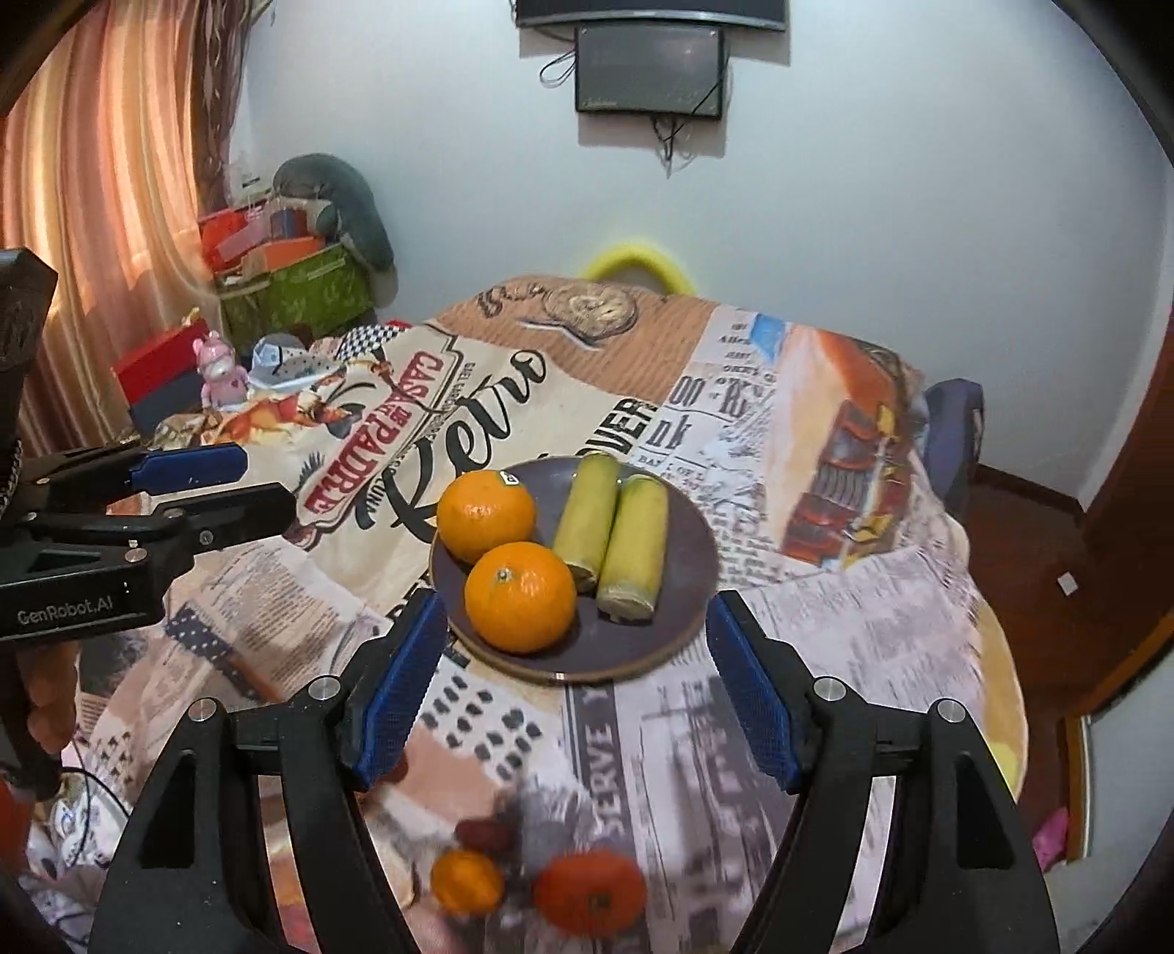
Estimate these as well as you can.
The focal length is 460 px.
Prompt: Toward which side of the frame must the small orange fruit located at (x=519, y=591) be moved to get to the newspaper-print cloth located at (x=780, y=425)? Say left or right.
Response: right

Prompt: Which is it for the dark round plate located at (x=596, y=650) to reach the newspaper-print cloth located at (x=780, y=425): farther from the camera, or closer to it?
Response: farther

Prompt: where is the dark round plate located at (x=596, y=650) relative to the small orange fruit located at (x=519, y=591) in camera left/right, up/down, forward/back terms? I need it in centimeters. Use signs: + is right and up and forward.
Response: (+4.2, -4.2, +2.2)

Prompt: Tell me if the newspaper-print cloth located at (x=780, y=425) is up or down from the dark round plate located at (x=596, y=650) in this photo.
Response: up

Prompt: Is the small orange fruit located at (x=519, y=591) too wide for the fingers, given they open to 2.9 centimetres? Return a boolean.
Response: true

